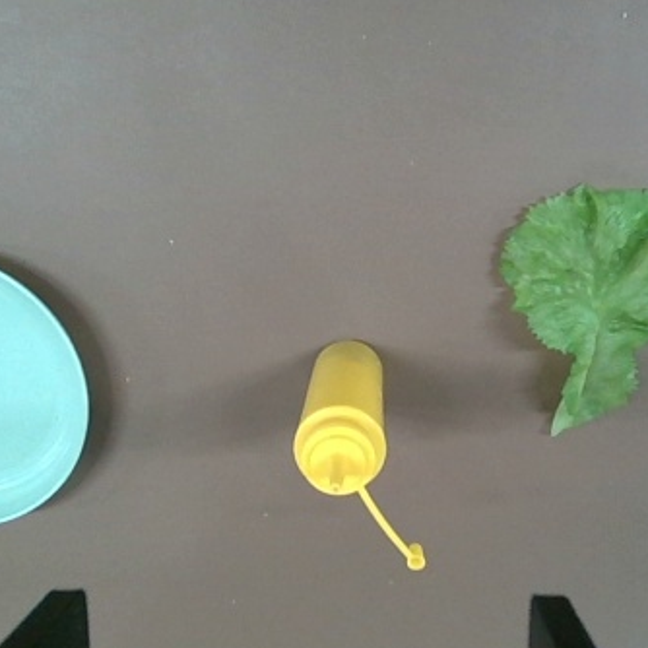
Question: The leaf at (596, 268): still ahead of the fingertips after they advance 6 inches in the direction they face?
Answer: yes

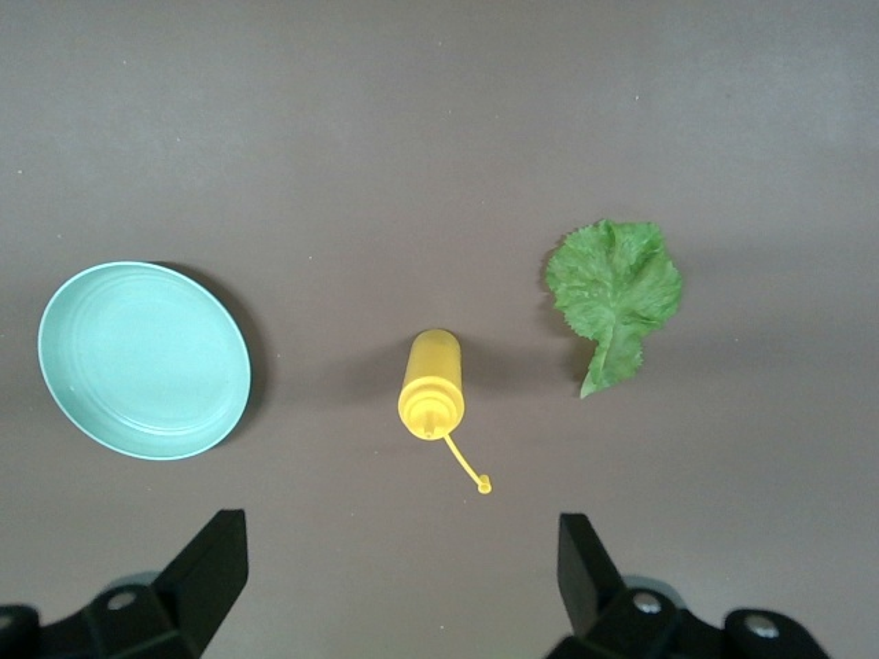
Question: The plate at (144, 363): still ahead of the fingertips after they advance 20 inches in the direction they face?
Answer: no

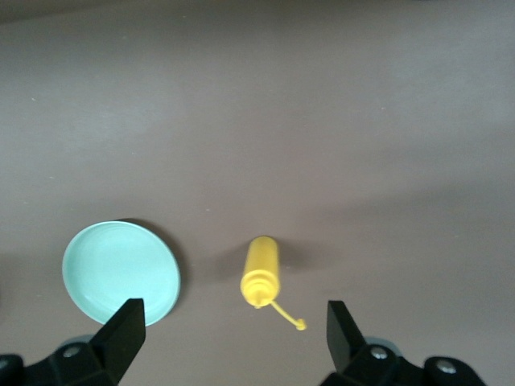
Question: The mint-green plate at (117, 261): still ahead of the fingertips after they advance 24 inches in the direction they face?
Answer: no

